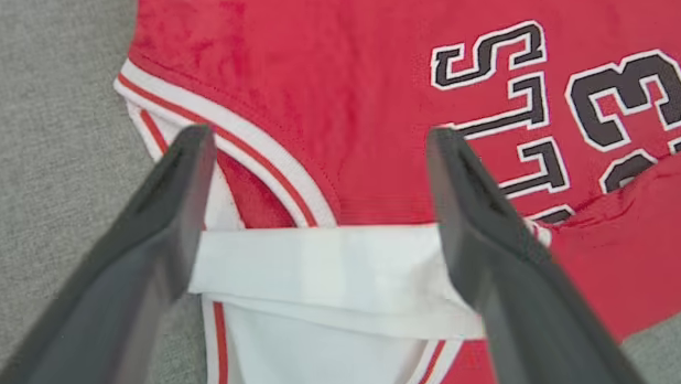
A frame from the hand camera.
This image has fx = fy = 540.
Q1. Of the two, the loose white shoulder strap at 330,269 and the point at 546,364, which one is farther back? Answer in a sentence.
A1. Between the loose white shoulder strap at 330,269 and the point at 546,364, the more distant from the lens is the loose white shoulder strap at 330,269.

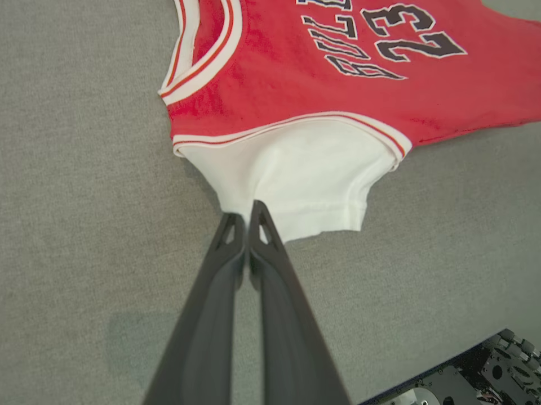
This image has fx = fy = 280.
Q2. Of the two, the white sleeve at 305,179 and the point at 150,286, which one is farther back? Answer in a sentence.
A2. Between the white sleeve at 305,179 and the point at 150,286, the more distant from the lens is the point at 150,286.

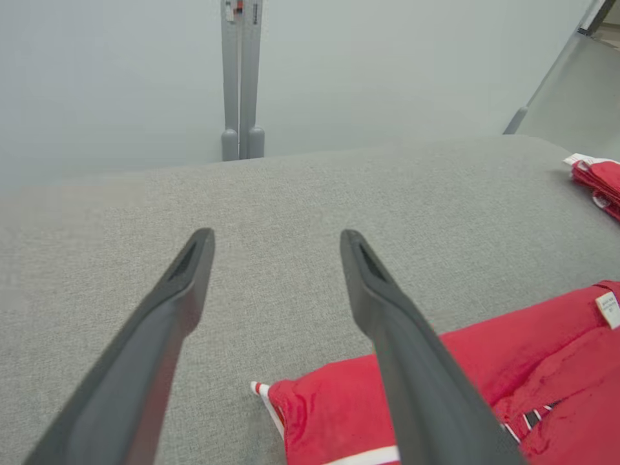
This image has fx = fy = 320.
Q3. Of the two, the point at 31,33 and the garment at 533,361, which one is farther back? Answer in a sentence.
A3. Between the point at 31,33 and the garment at 533,361, the more distant from the lens is the point at 31,33.

